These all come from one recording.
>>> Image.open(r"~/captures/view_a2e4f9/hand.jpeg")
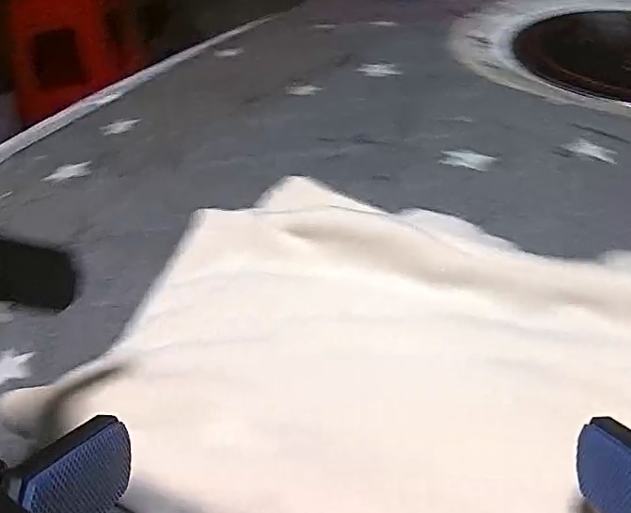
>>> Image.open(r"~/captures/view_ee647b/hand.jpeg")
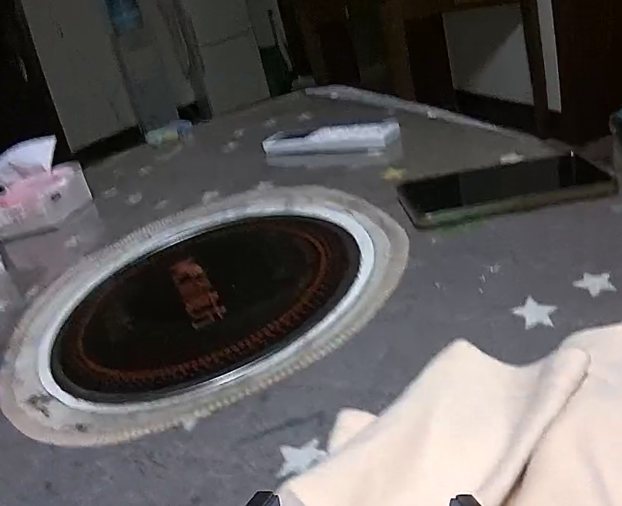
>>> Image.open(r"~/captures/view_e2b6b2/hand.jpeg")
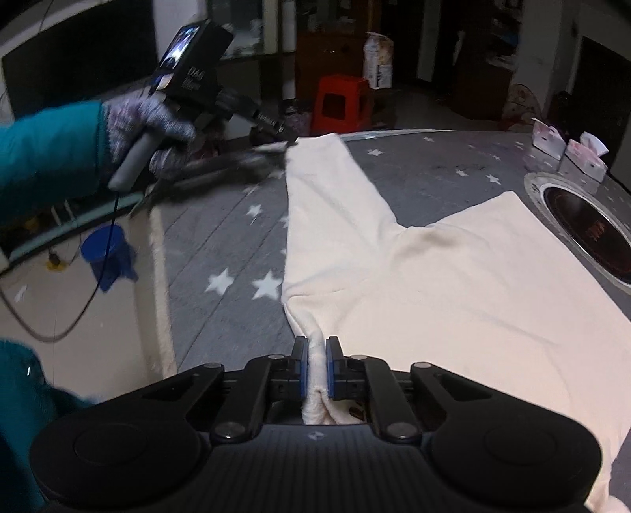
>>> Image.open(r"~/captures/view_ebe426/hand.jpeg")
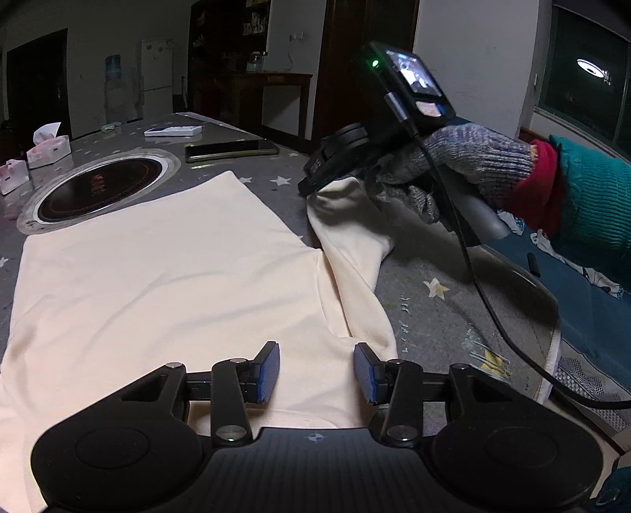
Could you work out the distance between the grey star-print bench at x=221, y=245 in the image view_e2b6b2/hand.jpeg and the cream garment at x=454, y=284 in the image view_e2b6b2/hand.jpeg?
19.2 centimeters
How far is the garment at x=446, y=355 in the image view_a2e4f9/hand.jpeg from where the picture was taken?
Approximately 22.2 centimeters.
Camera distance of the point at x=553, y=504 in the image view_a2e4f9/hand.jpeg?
Roughly 17.6 centimeters.
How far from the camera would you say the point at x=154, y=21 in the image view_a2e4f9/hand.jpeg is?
The point at x=154, y=21 in the image view_a2e4f9/hand.jpeg sits about 229.5 centimeters away.
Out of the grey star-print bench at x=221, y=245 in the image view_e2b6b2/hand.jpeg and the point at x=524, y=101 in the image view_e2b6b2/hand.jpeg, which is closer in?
The grey star-print bench at x=221, y=245 in the image view_e2b6b2/hand.jpeg is nearer.
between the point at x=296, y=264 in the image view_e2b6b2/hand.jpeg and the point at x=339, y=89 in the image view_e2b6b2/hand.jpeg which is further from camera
The point at x=339, y=89 in the image view_e2b6b2/hand.jpeg is the farther one.
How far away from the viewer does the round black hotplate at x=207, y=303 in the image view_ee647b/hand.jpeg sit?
It's roughly 38.6 centimeters from the lens.
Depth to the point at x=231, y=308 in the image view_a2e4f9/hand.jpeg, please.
The point at x=231, y=308 in the image view_a2e4f9/hand.jpeg sits about 24.5 centimeters away.
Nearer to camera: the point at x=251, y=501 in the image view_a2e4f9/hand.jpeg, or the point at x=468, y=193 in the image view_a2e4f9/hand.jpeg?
The point at x=251, y=501 in the image view_a2e4f9/hand.jpeg, by the look of it.
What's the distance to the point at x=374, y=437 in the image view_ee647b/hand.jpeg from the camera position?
The depth is 19.4 centimeters.
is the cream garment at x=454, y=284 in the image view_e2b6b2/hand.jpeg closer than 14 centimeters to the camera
No
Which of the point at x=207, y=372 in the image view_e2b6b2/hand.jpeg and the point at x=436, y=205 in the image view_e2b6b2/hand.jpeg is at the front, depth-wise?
Pretty sure it's the point at x=207, y=372 in the image view_e2b6b2/hand.jpeg.
